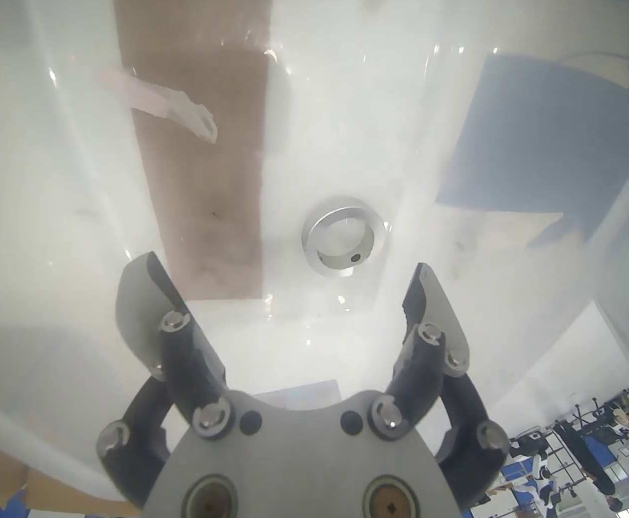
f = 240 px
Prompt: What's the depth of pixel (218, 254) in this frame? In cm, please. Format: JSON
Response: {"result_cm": 15.7}

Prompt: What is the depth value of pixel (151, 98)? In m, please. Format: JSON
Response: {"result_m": 0.104}

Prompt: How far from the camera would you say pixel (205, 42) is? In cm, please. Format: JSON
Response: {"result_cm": 9.7}

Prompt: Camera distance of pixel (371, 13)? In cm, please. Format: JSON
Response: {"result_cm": 10.1}

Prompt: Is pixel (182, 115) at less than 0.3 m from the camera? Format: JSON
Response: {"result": true}

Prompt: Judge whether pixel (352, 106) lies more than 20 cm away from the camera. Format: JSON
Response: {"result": false}

